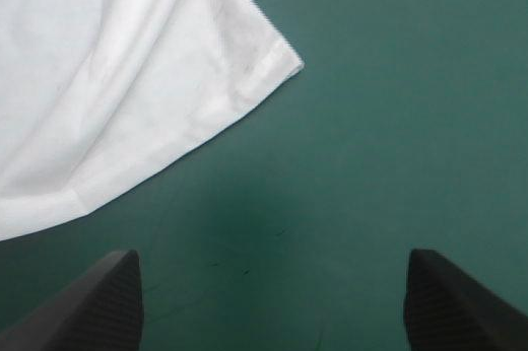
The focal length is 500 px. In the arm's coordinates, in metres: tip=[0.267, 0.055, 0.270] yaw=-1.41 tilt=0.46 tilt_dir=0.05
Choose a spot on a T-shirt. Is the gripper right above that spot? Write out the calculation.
T-shirt: pixel (102, 53)
Going straight down, the gripper lands at: (248, 233)
Offset right in the picture ≈ -0.092 m
Offset up in the picture ≈ 0.108 m
Picture right, in the arm's axes = (cos(yaw), sin(yaw)) = (cos(-1.41), sin(-1.41)) = (0.160, -0.987)
Picture up, in the arm's axes = (-sin(yaw), cos(yaw)) = (0.987, 0.160)
Move = offset right × picture right + offset up × picture up = -0.092 × (0.160, -0.987) + 0.108 × (0.987, 0.160) = (0.092, 0.108) m
Target = tip + move = (0.267, 0.055) + (0.092, 0.108) = (0.359, 0.163) m
Distance to move = √(0.092² + 0.108²) = 0.142 m
Lined up (within 0.02 m)? 0.142 ≥ 0.02, so no
